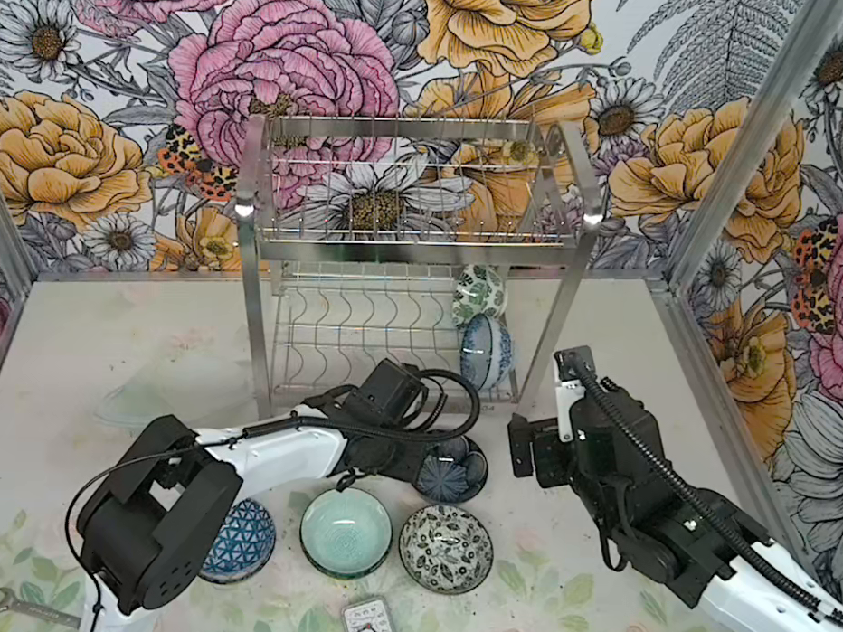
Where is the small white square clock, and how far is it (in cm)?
(370, 628), 82.6 cm
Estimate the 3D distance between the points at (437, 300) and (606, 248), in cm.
35.1
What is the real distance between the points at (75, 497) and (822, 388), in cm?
96.0
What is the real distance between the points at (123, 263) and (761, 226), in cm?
105.3
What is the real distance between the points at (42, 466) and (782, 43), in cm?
119.1
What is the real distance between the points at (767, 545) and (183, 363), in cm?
82.3
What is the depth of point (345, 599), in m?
0.872
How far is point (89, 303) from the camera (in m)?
1.195
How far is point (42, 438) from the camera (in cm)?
101.2
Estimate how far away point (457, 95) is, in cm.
100.6
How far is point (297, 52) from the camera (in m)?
0.951
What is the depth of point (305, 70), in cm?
97.0
